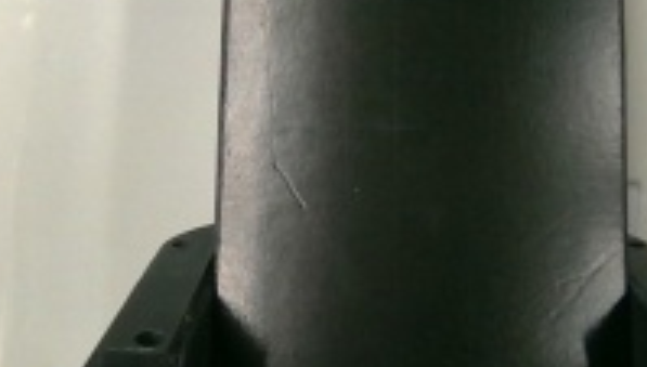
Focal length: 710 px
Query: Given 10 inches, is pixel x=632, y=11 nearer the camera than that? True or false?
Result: true
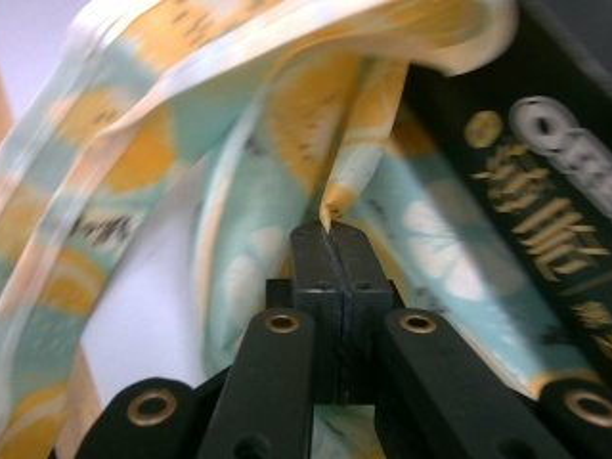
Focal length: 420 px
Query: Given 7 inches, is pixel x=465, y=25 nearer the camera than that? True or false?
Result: true
